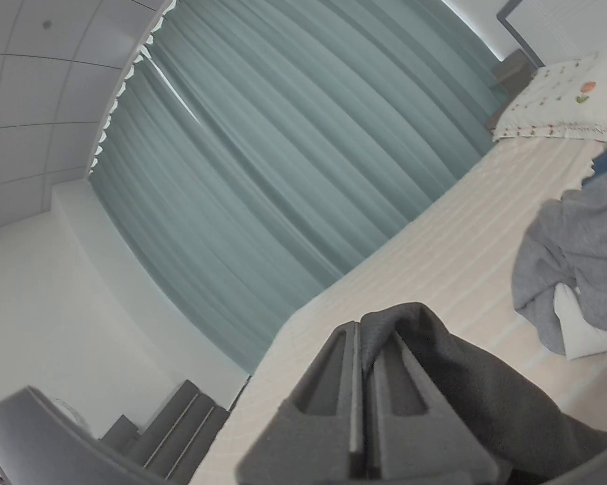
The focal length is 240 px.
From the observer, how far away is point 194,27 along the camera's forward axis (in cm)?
134.7

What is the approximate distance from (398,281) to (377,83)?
3.629 ft

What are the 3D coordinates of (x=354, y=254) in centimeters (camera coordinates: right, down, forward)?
(33.4, 8.2, 158.9)

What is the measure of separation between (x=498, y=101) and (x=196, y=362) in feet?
10.749

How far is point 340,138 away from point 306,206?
1.619 feet

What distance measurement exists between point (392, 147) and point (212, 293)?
6.333 feet

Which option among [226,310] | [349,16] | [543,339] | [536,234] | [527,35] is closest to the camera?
[543,339]

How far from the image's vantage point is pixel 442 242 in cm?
68.5

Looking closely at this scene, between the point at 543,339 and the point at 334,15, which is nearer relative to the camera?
the point at 543,339

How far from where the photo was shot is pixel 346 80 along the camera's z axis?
3.876ft

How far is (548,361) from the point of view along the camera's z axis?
200mm

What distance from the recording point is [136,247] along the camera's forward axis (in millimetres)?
2393

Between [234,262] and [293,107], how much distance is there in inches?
49.31

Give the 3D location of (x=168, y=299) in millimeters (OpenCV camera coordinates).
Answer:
(-1423, 620, 2462)

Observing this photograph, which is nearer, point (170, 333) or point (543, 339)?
point (543, 339)

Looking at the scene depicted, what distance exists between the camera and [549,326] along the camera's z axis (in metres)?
0.209

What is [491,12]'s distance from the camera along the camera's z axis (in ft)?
1.896

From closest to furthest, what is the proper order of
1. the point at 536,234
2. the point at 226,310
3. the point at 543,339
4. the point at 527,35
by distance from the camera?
1. the point at 543,339
2. the point at 536,234
3. the point at 527,35
4. the point at 226,310

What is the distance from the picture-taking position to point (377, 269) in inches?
39.48

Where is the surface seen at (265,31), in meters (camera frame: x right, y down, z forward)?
(-0.318, -1.330, 1.211)

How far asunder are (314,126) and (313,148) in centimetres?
13.8

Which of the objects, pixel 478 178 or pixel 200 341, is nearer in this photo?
pixel 478 178

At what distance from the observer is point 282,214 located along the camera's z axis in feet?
5.356
